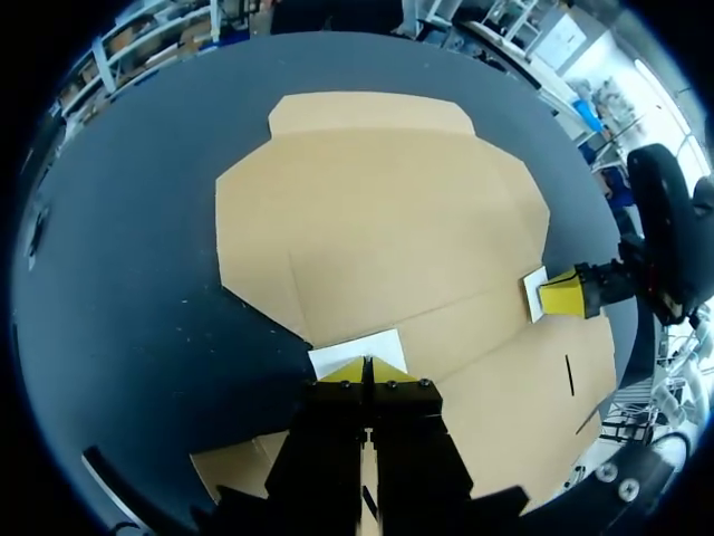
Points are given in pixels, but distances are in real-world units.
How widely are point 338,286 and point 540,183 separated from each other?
25.5 cm

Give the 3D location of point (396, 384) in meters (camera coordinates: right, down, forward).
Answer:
(0.011, 0.040, 0.079)

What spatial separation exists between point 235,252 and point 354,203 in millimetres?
73

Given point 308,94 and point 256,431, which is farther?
point 308,94

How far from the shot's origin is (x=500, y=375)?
130 millimetres

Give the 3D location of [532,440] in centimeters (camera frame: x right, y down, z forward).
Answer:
(13.8, 13.8, 12.2)

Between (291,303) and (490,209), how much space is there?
0.514ft

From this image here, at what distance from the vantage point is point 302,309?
11.2 cm

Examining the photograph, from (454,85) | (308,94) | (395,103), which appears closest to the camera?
(308,94)

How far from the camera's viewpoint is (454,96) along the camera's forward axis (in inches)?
8.20

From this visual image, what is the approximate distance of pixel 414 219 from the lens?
0.141 meters

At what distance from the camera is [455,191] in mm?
156

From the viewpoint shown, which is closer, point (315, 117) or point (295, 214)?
point (295, 214)

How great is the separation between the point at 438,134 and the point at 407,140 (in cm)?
3.8

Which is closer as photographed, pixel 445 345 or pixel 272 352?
pixel 272 352

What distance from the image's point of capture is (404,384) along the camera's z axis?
80 millimetres

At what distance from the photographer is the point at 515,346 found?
0.138m

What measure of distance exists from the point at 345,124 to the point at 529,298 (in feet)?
0.632

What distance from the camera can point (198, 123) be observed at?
12.7 cm

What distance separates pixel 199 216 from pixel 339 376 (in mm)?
121

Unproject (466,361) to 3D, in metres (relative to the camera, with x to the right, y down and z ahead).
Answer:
(0.060, 0.051, 0.127)

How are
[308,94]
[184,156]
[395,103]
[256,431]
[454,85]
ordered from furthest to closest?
[454,85], [395,103], [308,94], [184,156], [256,431]

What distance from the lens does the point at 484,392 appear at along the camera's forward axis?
0.124m
